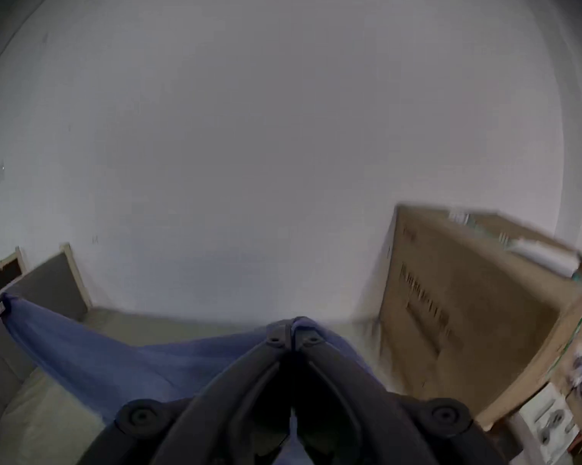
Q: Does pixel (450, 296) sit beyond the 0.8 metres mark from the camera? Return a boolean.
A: false
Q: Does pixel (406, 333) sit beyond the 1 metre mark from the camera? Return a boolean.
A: false
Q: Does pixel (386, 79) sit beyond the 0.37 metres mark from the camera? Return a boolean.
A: true
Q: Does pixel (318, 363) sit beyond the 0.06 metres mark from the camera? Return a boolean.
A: true
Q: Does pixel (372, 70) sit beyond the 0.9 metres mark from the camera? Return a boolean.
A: false
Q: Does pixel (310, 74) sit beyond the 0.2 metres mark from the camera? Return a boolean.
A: true
